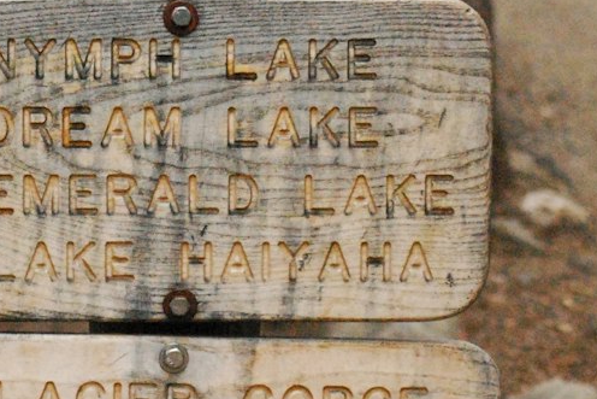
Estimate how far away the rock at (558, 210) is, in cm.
563.3
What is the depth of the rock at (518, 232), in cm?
549.2
